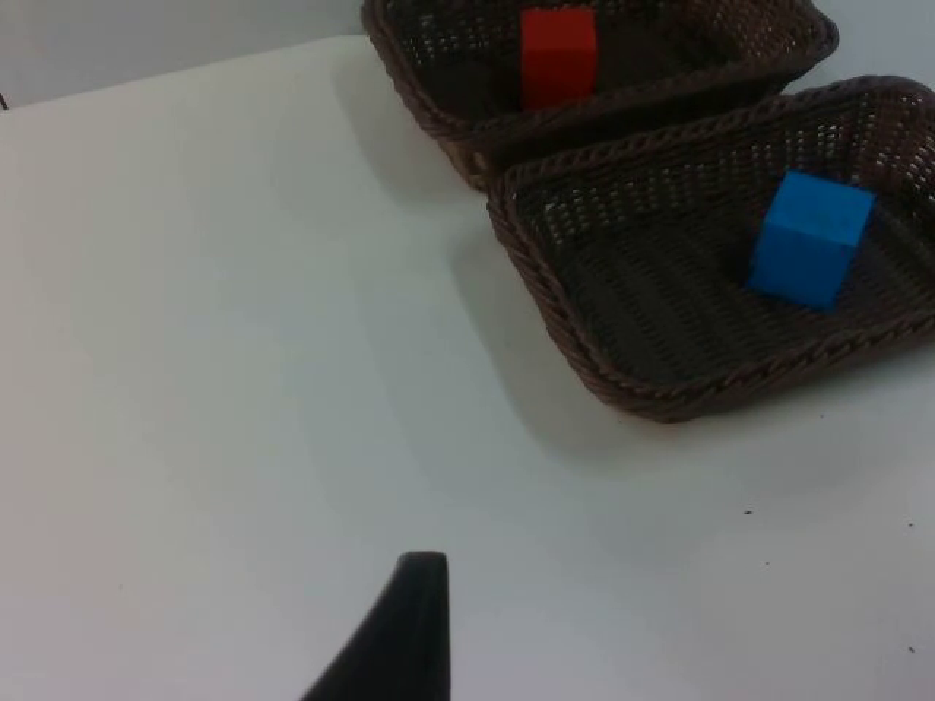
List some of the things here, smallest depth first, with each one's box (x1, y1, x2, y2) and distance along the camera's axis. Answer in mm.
- blue cube: [748, 171, 875, 310], 481 mm
- brown wicker basket: [489, 77, 935, 421], 547 mm
- red cube: [522, 9, 598, 110], 594 mm
- brown wicker basket: [362, 0, 837, 188], 673 mm

